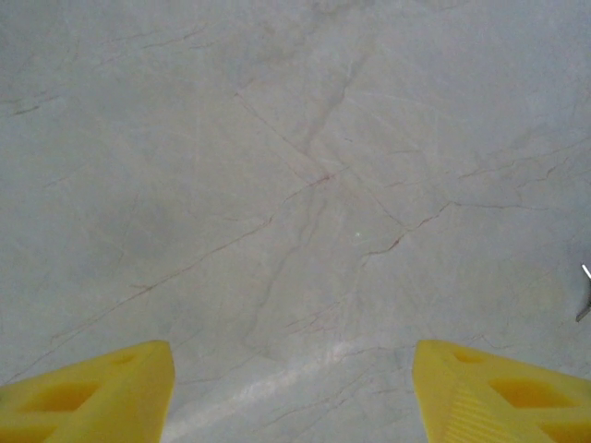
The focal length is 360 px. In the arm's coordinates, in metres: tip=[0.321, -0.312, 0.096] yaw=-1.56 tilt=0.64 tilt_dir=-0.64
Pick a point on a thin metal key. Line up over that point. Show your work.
Thin metal key: pixel (585, 311)
Where the gripper would land: (222, 309)
Offset right in the image ≈ 0.268 m
Offset up in the image ≈ -0.024 m
Image right, in the arm's axes = (cos(yaw), sin(yaw)) = (cos(-1.56), sin(-1.56)) = (0.011, -1.000)
Image up, in the arm's axes = (-sin(yaw), cos(yaw)) = (1.000, 0.011)
Move = offset right × image right + offset up × image up = 0.268 × (0.011, -1.000) + (-0.024) × (1.000, 0.011) = (-0.021, -0.268) m
New position = tip + move = (0.321, -0.312) + (-0.021, -0.268) = (0.300, -0.580) m
Length of the move = √((-0.021)² + (-0.268)²) = 0.269 m
Lined up before the move (within 0.02 m)? 0.269 ≥ 0.02, so no
